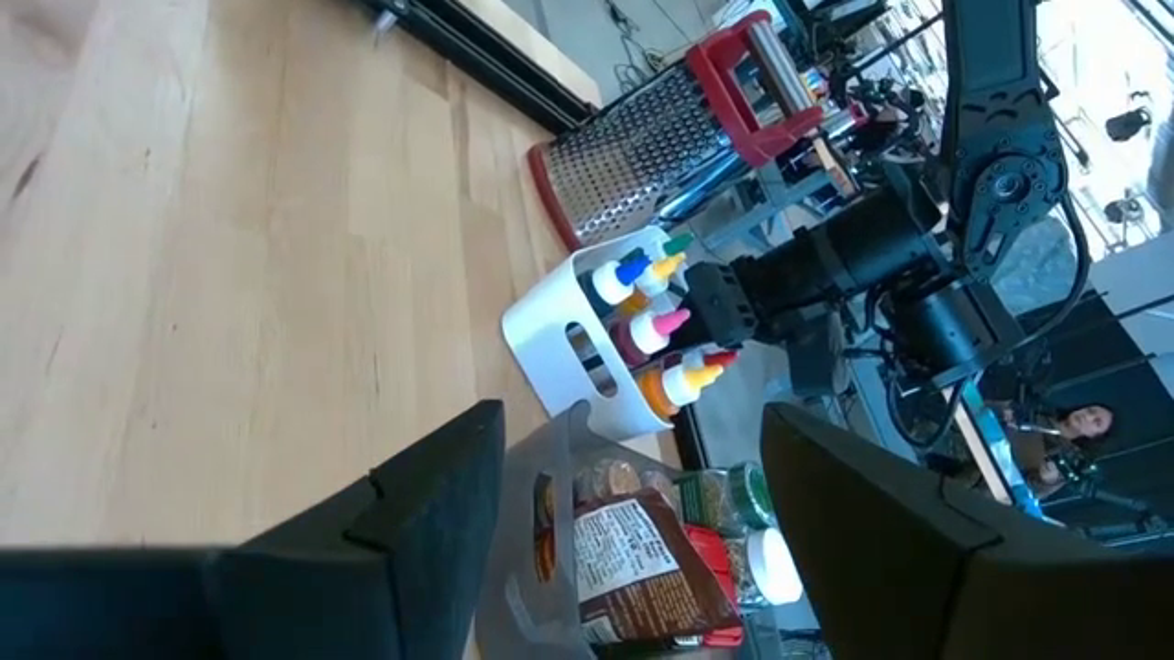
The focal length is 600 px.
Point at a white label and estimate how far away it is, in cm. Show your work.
Position in the image: (620, 550)
Endpoints: (602, 509), (629, 583)
Size in the image = √((629 - 602)² + (583 - 509)²) = 79 px
Physical size ≈ 4.0 cm
Depth = focal length × physical size / size in the image = 600 × 4.0 / 79 = 30.4 cm
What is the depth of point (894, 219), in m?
0.381
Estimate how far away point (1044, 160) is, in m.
0.335
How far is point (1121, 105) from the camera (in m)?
3.116
